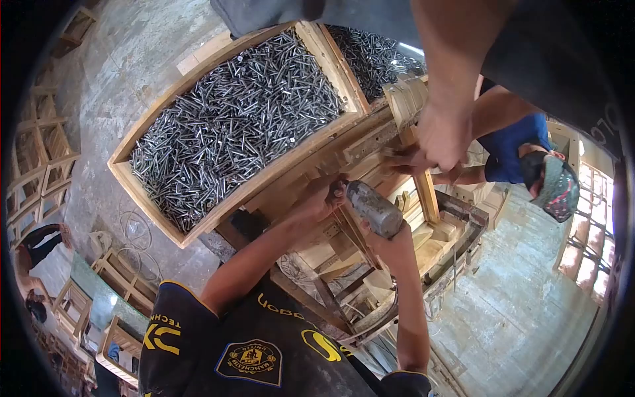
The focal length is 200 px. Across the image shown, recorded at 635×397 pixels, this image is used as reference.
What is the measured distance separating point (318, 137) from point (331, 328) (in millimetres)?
585

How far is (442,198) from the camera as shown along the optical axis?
1025 mm

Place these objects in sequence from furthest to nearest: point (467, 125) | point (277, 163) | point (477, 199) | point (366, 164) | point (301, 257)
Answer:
point (477, 199) > point (301, 257) > point (366, 164) > point (277, 163) > point (467, 125)

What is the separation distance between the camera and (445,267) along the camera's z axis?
77.6 centimetres

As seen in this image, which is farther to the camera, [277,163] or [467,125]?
[277,163]

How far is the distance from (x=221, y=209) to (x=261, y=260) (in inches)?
4.26

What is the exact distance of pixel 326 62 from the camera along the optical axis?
24.5 centimetres

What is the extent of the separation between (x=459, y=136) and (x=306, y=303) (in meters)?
0.628

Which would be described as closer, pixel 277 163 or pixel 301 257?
pixel 277 163

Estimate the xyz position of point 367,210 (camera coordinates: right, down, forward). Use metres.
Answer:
(0.078, 0.003, 0.310)

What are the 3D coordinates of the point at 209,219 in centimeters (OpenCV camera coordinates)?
(-16.0, 1.8, 27.1)

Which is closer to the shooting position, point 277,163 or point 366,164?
point 277,163

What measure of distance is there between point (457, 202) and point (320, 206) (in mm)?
945

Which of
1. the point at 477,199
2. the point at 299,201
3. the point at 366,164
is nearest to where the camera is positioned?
the point at 299,201

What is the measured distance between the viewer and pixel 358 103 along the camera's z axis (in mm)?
275

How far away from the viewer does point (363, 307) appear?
218.2cm

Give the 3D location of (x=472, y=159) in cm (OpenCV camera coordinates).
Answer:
(219.6, -67.9, 219.4)

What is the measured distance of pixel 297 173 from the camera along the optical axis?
32.3cm

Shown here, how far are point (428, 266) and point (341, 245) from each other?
414 millimetres

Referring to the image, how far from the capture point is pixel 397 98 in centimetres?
26.9

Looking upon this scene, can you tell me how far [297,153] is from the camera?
28.1 centimetres

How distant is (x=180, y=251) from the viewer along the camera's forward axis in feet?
4.242

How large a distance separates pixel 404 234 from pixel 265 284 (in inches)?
11.08
